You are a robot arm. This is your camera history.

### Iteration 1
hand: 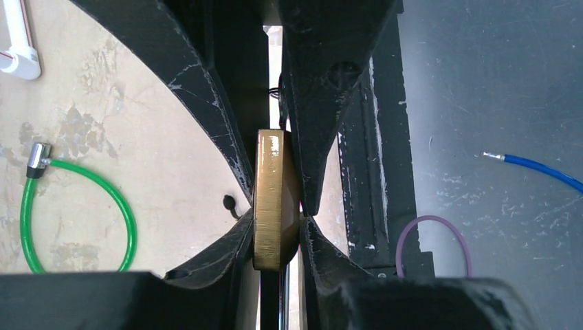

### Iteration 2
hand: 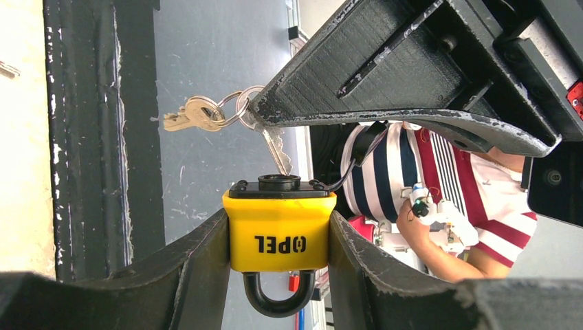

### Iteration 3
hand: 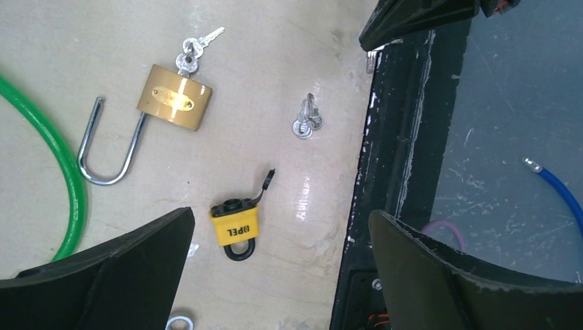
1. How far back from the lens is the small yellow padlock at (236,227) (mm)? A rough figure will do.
296
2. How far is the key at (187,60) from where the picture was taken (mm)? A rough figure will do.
283
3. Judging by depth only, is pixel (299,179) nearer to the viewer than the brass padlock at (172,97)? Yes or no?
No.
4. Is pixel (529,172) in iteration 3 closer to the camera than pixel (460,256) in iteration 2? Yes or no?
Yes.
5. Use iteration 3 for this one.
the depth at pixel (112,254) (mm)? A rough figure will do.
85
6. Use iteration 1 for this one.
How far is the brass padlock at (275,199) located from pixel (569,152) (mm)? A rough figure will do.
561
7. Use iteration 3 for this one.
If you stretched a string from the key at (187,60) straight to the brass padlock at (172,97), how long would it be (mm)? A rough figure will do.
40
